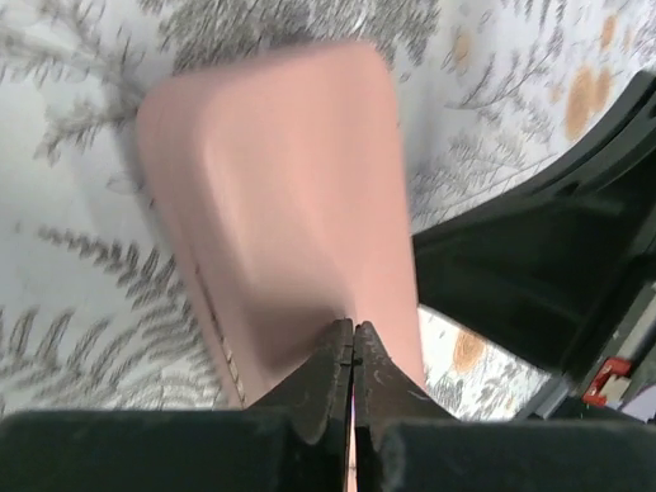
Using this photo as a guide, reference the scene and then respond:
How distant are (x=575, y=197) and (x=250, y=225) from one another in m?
0.098

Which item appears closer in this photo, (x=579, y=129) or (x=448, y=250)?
(x=448, y=250)

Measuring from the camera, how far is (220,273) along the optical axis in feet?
0.409

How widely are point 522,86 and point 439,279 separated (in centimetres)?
14.0

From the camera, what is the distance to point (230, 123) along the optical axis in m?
0.109

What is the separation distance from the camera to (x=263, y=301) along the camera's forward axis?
12.7cm

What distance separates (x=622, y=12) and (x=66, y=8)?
14.31 inches

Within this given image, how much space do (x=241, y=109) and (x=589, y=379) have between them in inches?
5.35

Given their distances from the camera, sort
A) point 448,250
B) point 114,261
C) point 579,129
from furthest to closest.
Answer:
point 579,129 → point 448,250 → point 114,261

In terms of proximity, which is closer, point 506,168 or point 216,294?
point 216,294

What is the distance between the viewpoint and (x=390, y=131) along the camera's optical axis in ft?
0.476

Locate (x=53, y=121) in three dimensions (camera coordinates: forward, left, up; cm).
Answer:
(11.2, 6.0, 2.7)

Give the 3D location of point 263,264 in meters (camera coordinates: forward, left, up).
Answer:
(0.124, 0.016, -0.005)

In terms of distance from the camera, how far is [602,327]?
15.3 cm

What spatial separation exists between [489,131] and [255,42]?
0.144m

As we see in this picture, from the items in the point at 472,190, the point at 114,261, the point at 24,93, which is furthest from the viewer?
the point at 472,190

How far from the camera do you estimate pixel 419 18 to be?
18.9 centimetres

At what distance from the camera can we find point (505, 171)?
0.884ft

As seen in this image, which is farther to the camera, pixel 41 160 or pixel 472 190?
pixel 472 190

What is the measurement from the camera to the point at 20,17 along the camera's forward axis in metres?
0.105

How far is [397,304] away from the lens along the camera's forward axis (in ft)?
0.551

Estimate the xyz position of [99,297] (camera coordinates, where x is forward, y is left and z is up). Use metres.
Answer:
(0.128, 0.058, -0.013)

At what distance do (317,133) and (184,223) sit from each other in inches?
1.58
